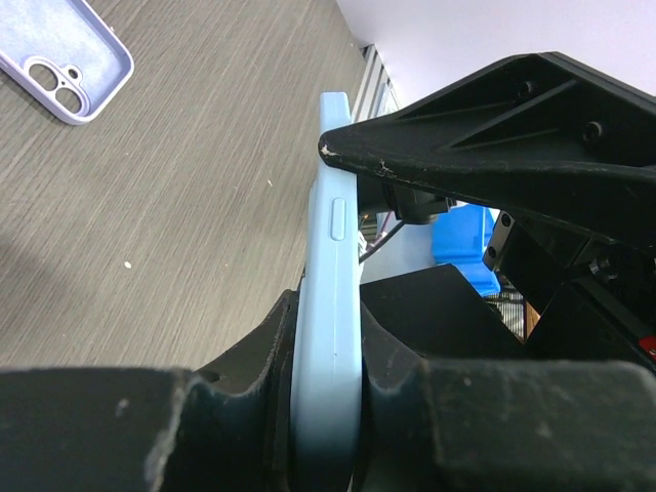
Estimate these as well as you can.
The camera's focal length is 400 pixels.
Between the spot at pixel column 569, row 276 and the spot at pixel column 598, row 212, the one more in the foreground is the spot at pixel column 598, row 212.
Between the spot at pixel column 222, row 436 and the spot at pixel column 291, row 350, the one more in the foreground is the spot at pixel column 222, row 436.
Between the spot at pixel column 91, row 145 and the spot at pixel column 551, row 89, the one more in the foreground is the spot at pixel column 551, row 89.
The 3D distance between the spot at pixel column 598, row 212 and the spot at pixel column 551, row 89 comes to 2 inches.
Judging by eye, the spot at pixel column 602, row 76 is 5 inches from the camera.
